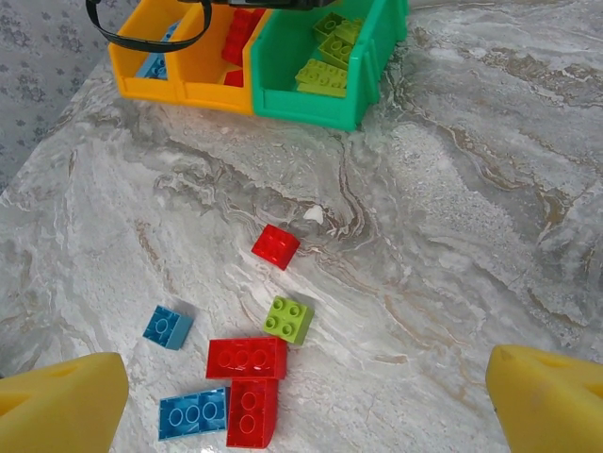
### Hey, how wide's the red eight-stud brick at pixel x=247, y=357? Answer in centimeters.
About 3.2cm

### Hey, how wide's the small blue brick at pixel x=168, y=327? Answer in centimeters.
About 3.8cm

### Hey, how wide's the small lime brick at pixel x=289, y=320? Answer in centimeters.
About 3.6cm

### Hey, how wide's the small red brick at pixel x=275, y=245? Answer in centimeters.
About 3.6cm

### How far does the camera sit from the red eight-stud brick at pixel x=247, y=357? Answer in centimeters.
About 30.1cm

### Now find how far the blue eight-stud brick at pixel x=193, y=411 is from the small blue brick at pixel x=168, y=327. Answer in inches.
About 3.1in

